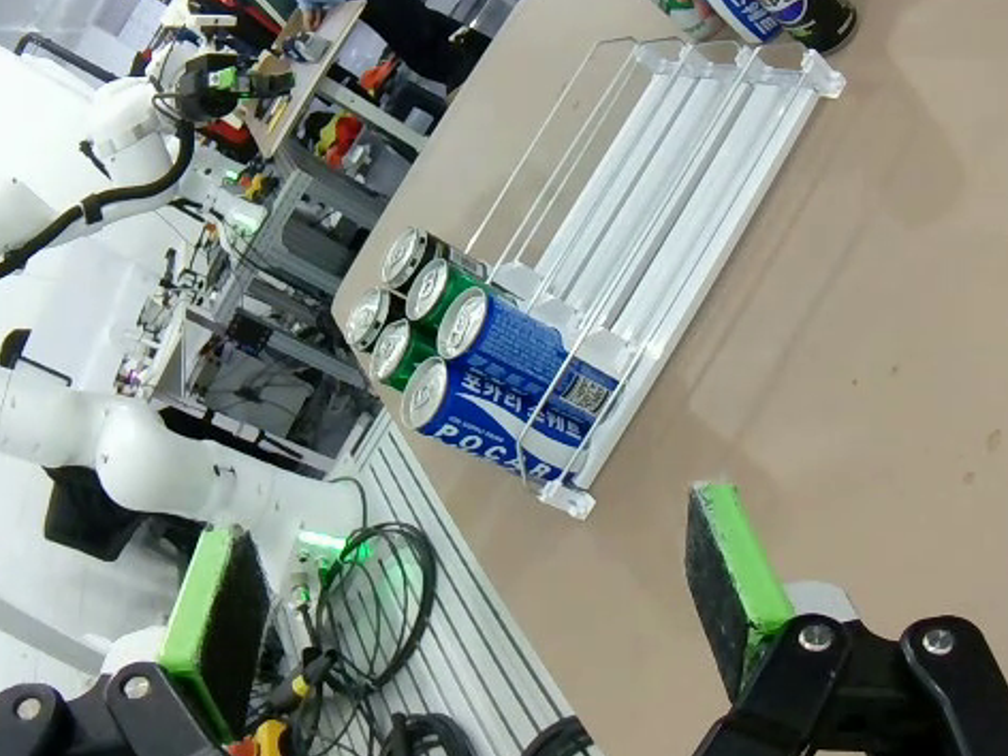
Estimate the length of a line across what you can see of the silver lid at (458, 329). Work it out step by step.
Physical span ≈ 4.8 cm
Endpoints: (446, 354), (479, 290)
Span in pixels = √((479 - 446)² + (354 - 290)²) = 72 px
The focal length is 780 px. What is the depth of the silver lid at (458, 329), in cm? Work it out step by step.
Distance = focal length × physical span / span in pixels = 780 × 4.8 / 72 = 52.0 cm
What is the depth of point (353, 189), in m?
2.831
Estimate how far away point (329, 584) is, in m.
1.029
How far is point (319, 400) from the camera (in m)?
3.463
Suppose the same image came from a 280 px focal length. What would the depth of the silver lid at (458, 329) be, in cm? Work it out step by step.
Distance = focal length × physical span / span in pixels = 280 × 4.8 / 72 = 18.7 cm
